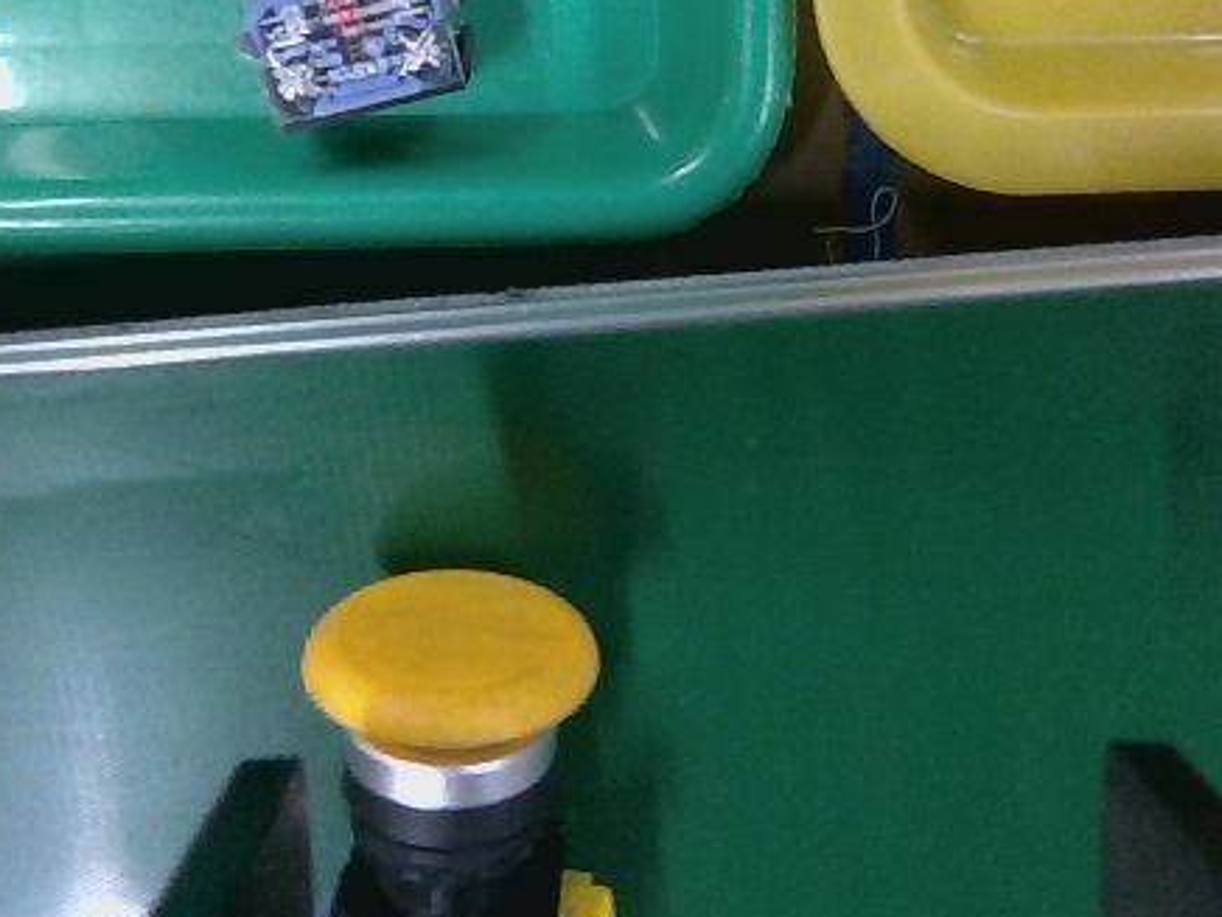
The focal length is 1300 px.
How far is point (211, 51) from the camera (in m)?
0.239
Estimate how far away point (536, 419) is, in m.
0.184
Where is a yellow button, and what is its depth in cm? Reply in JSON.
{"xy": [441, 666], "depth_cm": 16.7}
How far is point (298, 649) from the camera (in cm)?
19.2
